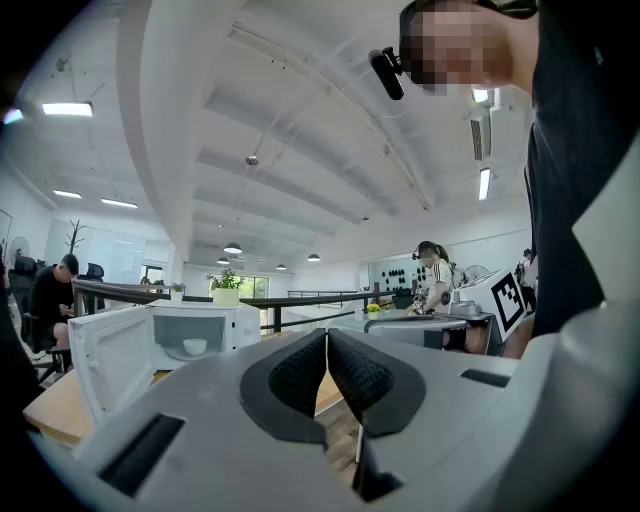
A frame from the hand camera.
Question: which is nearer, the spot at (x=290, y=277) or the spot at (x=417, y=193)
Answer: The spot at (x=417, y=193).

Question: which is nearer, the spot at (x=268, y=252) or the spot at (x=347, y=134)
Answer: The spot at (x=347, y=134).

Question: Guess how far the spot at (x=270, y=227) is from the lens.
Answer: 5.52 meters.

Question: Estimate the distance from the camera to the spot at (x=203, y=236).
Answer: 5.16 meters.

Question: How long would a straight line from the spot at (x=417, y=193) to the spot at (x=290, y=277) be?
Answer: 5.38 meters.

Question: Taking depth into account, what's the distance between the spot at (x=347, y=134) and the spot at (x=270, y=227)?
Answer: 4.23 meters.

